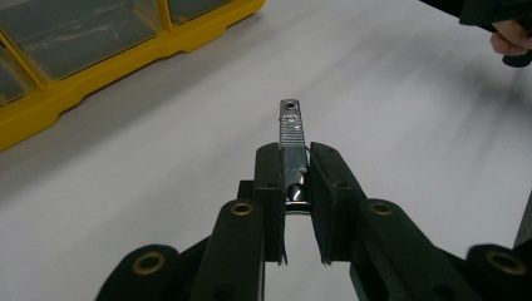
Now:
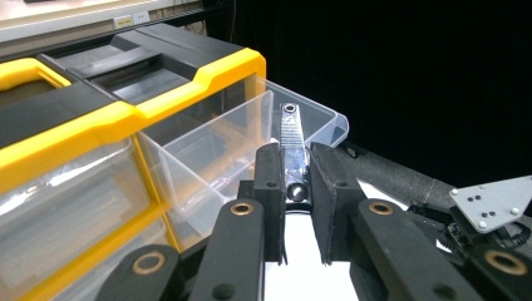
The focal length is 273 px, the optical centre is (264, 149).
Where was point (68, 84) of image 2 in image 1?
out of view
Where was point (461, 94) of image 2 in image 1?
out of view
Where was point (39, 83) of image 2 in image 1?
out of view
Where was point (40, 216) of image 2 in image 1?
out of view
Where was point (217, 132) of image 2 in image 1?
out of view
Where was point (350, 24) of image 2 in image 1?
out of view
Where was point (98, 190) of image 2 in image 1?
out of view
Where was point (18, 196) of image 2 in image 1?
out of view
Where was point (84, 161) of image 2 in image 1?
out of view
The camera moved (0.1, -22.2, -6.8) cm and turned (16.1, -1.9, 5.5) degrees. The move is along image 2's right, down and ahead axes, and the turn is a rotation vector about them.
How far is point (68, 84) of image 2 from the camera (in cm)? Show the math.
Match in image 1: out of view, so can't triangulate
Estimated depth ~ 20.3 cm
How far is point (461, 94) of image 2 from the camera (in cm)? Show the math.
Match in image 1: out of view, so can't triangulate
Estimated depth ~ 71.5 cm
